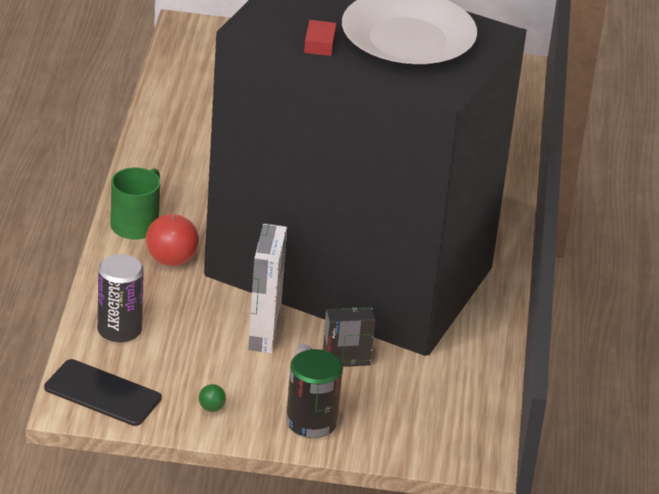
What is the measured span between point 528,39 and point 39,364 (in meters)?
1.215

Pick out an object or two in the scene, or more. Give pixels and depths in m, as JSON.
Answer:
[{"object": "can", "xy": [120, 298], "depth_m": 3.456}, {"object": "plate", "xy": [409, 30], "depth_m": 3.421}]

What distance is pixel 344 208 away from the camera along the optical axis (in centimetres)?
345.4

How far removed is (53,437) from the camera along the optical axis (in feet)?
11.016

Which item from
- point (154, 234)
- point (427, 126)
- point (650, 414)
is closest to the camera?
point (427, 126)

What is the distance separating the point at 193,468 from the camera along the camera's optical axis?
450.9 cm

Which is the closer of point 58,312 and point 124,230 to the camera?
point 124,230

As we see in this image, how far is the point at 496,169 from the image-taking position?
354.9cm

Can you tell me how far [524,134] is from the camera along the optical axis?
13.181 feet

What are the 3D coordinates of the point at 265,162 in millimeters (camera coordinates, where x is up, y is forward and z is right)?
(123, 3474, -93)

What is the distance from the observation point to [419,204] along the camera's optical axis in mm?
3388

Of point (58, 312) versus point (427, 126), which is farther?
point (58, 312)

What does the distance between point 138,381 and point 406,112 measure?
1.833 ft

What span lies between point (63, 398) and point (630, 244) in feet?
6.739

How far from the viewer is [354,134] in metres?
3.372

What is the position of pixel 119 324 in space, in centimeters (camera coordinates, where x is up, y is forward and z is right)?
(-11.4, 348.6, -30.7)

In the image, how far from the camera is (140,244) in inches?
145.84

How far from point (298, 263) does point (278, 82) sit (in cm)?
31.1
